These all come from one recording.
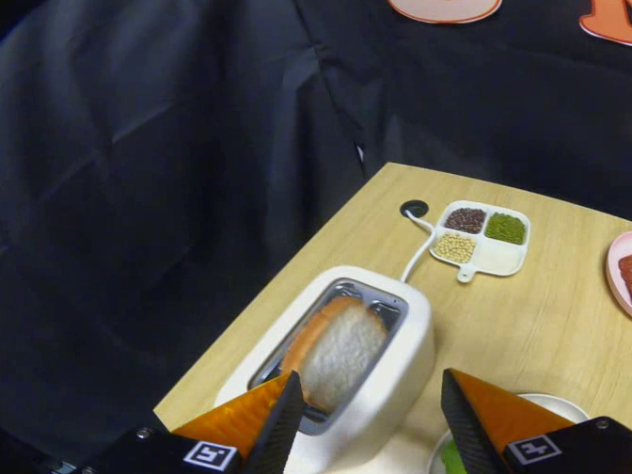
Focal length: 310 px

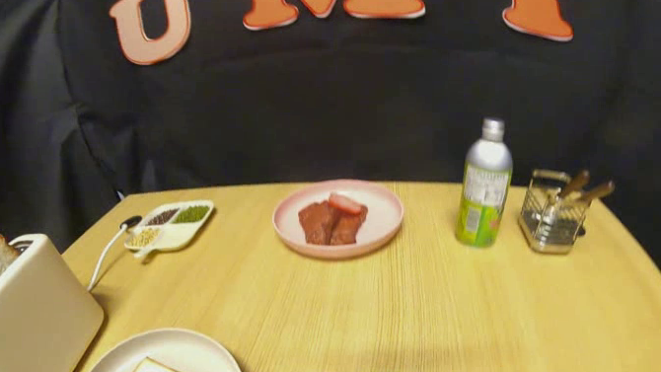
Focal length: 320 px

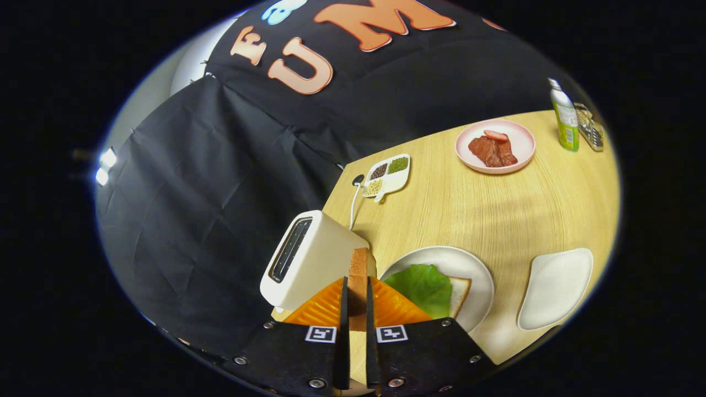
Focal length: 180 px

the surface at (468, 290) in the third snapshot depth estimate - 198 millimeters
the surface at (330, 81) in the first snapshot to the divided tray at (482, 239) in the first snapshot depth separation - 384 millimeters
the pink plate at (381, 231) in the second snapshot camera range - 482 millimeters
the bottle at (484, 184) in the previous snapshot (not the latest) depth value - 378 millimeters
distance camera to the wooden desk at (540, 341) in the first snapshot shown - 311 millimeters
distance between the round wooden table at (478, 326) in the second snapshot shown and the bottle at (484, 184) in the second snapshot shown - 198 millimeters
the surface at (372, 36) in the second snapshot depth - 603 millimeters
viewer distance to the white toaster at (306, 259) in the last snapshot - 273 millimeters
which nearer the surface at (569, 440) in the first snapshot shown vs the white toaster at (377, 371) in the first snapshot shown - the surface at (569, 440) in the first snapshot shown
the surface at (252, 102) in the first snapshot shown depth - 810 millimeters
